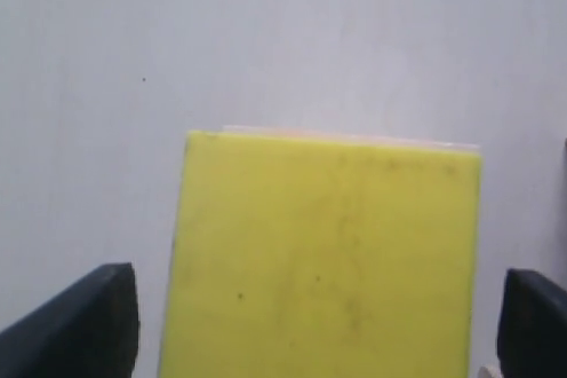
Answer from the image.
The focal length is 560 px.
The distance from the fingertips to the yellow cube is 0.4 inches.
